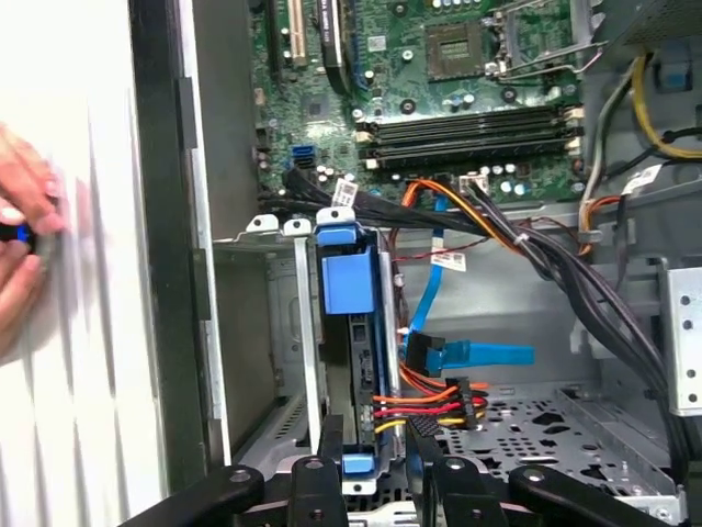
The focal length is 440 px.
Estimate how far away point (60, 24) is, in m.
0.384
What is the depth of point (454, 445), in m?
0.263
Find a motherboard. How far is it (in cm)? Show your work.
Position in the image: (381, 93)
Edge pixels: (256, 101), (579, 101)
Size in the image = 579 − 256 = 323 px
Actual size ≈ 24.4 cm
Depth = focal length × actual size ÷ size in the image = 440 × 24.4 ÷ 323 = 33.2 cm
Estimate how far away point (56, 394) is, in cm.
38.9
